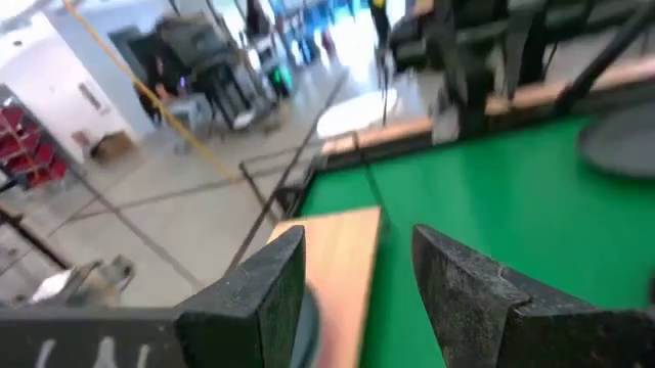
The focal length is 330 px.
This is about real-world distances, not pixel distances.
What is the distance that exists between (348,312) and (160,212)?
334.0cm

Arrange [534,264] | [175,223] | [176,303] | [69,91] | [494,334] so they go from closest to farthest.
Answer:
[494,334] → [534,264] → [176,303] → [175,223] → [69,91]

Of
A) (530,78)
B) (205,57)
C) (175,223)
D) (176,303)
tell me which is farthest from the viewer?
(205,57)

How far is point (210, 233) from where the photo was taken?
2520mm

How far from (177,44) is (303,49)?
179.2 cm

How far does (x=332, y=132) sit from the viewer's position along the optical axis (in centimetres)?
156.6

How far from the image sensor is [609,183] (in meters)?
0.446

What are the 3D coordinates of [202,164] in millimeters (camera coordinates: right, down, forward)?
(-1510, -273, 3901)

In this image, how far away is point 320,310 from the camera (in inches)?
15.65

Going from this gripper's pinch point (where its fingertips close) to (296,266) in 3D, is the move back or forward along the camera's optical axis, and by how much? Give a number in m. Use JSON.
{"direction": "back", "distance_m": 0.021}

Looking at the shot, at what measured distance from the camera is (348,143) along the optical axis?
2.735 feet

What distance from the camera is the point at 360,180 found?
27.41 inches

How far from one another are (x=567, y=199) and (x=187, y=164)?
13.965 ft

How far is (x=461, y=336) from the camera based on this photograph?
7.5 centimetres

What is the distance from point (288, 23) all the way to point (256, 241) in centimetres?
358.5

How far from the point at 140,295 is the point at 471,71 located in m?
2.417

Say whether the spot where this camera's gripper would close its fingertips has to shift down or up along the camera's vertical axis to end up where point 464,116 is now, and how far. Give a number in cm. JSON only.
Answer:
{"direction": "up", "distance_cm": 16.3}

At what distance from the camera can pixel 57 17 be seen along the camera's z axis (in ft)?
15.963

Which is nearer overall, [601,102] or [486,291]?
[486,291]

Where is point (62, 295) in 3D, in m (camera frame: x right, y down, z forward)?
(-1.962, 0.799, 2.405)

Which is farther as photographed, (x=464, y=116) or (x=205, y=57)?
(x=205, y=57)

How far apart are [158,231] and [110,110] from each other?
149.25 inches

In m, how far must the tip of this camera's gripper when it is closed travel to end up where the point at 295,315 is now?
0.032

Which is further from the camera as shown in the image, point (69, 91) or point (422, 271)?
point (69, 91)

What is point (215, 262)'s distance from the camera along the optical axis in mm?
2185

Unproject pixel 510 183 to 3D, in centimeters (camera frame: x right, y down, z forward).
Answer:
(28.5, -0.6, 52.3)

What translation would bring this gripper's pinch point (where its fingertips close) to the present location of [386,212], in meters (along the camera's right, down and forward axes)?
(0.089, 0.025, 0.476)
